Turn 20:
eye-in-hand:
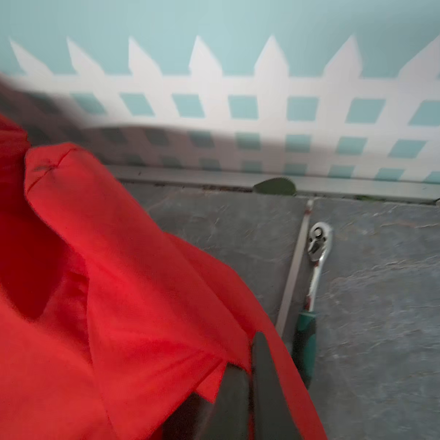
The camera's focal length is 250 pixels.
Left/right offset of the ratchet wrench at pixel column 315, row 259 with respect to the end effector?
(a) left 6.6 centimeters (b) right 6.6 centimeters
b
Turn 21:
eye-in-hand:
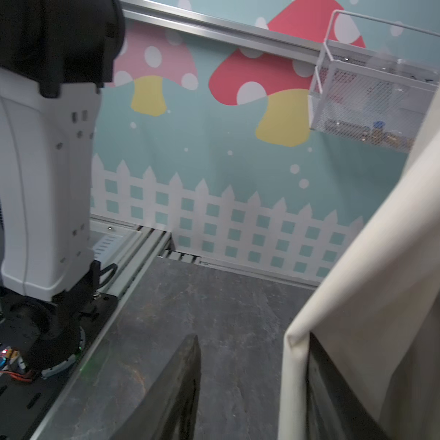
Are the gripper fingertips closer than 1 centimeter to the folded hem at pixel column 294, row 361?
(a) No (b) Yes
a
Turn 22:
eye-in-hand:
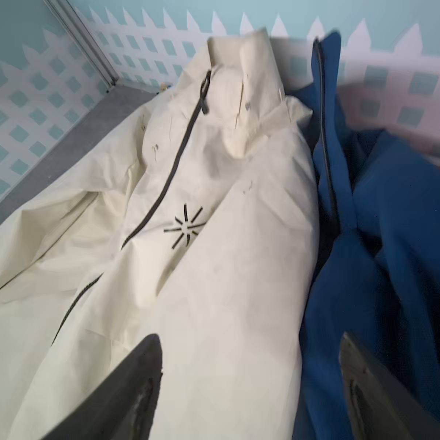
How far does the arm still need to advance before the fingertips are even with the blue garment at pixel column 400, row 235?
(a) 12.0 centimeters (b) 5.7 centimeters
b
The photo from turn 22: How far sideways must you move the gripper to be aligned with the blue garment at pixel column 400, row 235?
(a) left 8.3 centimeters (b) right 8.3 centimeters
b
